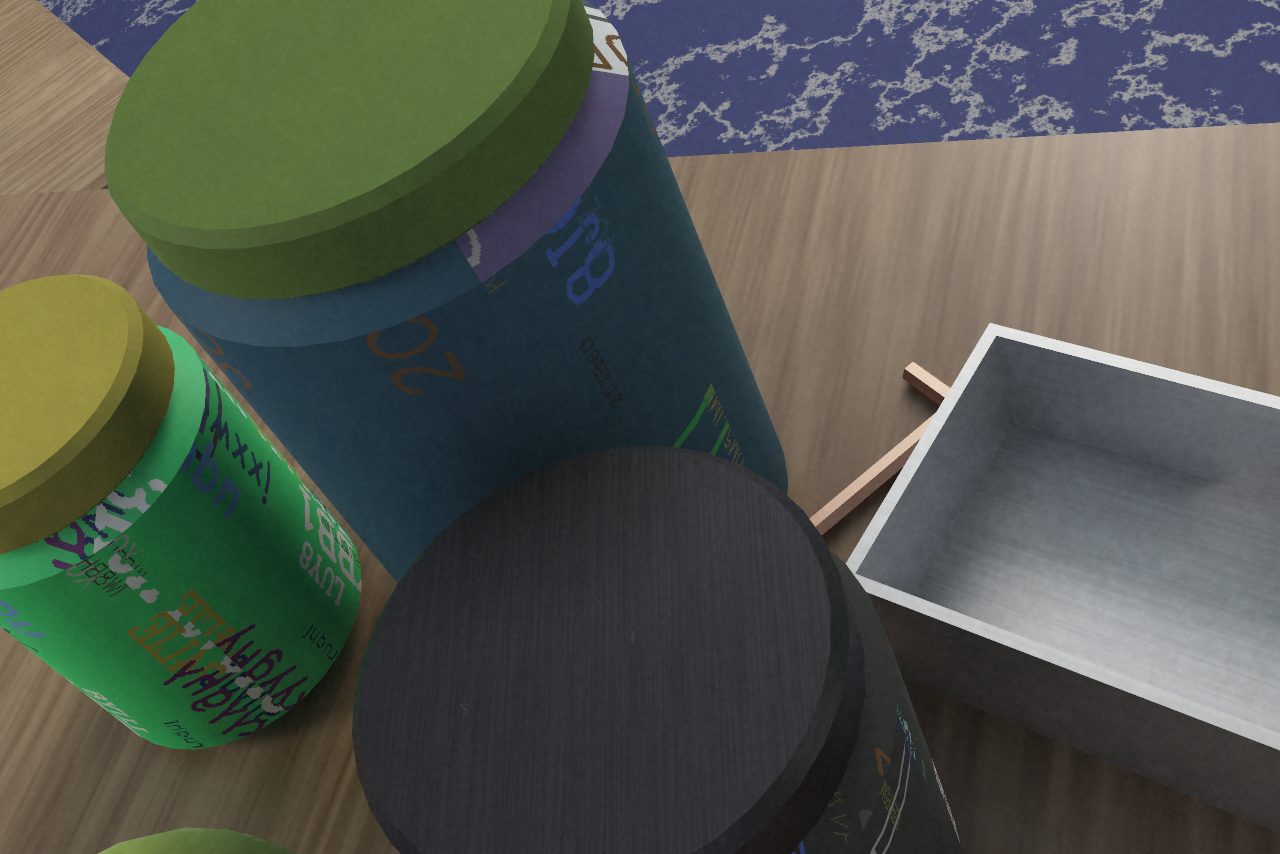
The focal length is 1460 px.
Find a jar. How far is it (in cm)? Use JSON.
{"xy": [429, 247], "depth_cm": 21.4}
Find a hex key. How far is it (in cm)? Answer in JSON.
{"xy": [886, 462], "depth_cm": 31.6}
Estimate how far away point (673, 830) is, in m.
0.180
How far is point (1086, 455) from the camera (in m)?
0.303
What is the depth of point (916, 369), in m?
0.329
